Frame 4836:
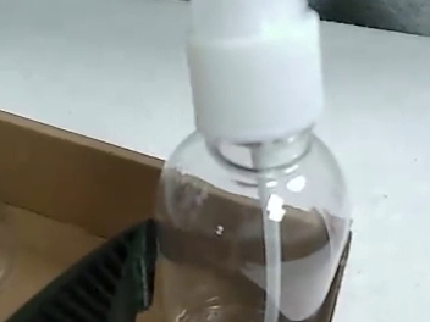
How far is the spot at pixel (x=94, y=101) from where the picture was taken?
Approx. 28.5 cm.
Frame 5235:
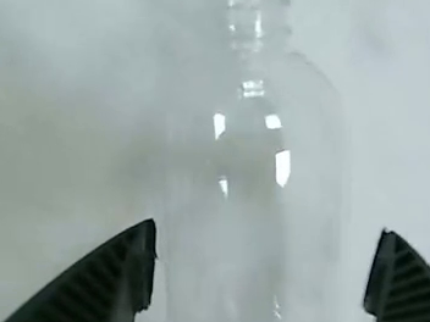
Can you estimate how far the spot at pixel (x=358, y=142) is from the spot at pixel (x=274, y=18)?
Approx. 4.2 cm.
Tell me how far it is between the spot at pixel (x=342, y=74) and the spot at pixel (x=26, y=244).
Approx. 9.8 cm.
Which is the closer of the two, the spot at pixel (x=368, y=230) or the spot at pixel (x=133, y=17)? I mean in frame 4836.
The spot at pixel (x=368, y=230).
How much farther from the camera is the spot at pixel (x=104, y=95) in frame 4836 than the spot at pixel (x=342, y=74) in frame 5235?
13.8 cm.
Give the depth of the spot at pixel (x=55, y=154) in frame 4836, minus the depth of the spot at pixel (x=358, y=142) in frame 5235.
3.0 cm.
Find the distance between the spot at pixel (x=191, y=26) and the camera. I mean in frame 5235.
Approx. 14.3 cm.
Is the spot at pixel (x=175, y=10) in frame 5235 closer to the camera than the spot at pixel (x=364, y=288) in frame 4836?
Yes.
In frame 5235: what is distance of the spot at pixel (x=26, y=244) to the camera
Approx. 15.1 cm.
